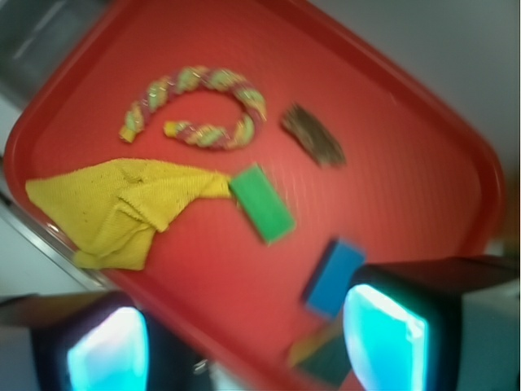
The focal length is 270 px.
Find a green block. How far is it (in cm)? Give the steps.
Location: (264, 208)
Endpoints: (241, 172), (283, 235)
Size in pixels = √((283 − 241)² + (235 − 172)²) = 76 px
Actual size ≈ 5.9 cm
Depth = focal length × actual size ÷ size in pixels = 270 × 5.9 ÷ 76 = 21.0 cm
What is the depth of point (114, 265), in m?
0.202
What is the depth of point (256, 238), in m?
0.221
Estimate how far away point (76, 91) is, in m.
0.226
